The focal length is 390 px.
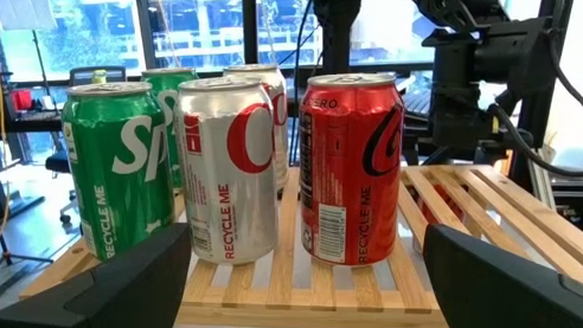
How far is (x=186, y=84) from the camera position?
0.237 metres

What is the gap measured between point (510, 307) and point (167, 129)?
254 mm

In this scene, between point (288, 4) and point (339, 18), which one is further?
point (288, 4)

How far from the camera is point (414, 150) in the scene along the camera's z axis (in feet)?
1.764

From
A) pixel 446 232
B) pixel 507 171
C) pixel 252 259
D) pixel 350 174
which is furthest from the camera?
pixel 507 171

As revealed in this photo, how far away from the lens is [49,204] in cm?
299.0

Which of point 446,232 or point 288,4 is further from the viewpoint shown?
point 288,4

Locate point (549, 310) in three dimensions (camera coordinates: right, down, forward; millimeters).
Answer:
(43, 25, 66)

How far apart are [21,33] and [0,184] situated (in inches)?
60.37

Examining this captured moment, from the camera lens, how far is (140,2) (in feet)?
10.695

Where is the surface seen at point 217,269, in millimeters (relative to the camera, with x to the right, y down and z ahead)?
(-52, 74, 264)

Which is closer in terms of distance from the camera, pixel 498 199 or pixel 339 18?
pixel 498 199

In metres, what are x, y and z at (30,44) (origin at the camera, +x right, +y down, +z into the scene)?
(-2.321, -1.065, 3.258)

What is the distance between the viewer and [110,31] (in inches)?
130.52

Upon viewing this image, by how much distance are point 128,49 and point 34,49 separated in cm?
83.5

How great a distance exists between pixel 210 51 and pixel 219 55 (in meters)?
0.089

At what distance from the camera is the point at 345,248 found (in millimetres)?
250

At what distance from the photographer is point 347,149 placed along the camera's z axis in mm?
228

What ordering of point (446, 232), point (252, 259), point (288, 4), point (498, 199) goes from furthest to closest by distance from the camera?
point (288, 4), point (498, 199), point (252, 259), point (446, 232)

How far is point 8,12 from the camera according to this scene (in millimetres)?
2978

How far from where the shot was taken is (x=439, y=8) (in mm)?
494

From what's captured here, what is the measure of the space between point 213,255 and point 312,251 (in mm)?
67

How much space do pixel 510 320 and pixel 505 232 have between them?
10.59 inches
